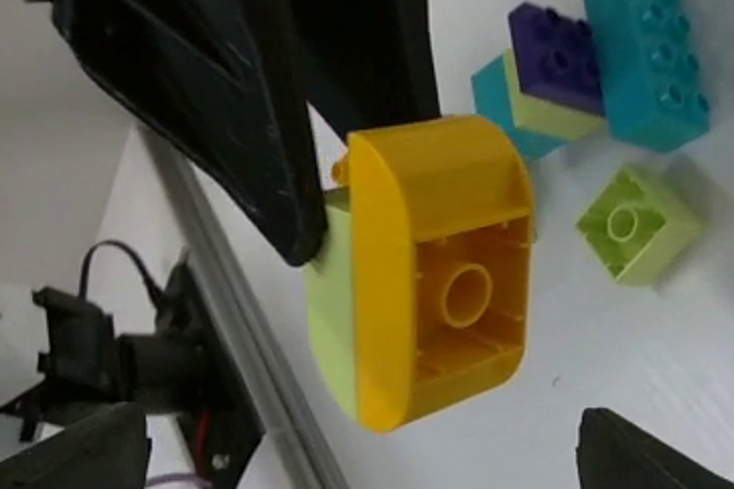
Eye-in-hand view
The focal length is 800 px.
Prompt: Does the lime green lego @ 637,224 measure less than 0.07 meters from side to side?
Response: yep

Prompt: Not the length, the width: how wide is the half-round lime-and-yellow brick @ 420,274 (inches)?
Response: approximately 1.9 inches

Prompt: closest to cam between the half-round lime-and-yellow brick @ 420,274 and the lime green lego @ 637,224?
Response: the half-round lime-and-yellow brick

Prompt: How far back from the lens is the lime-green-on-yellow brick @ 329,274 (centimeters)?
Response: approximately 16.8 centimeters

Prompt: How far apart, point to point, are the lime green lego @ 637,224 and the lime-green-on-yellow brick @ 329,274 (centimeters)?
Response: approximately 15.5 centimeters

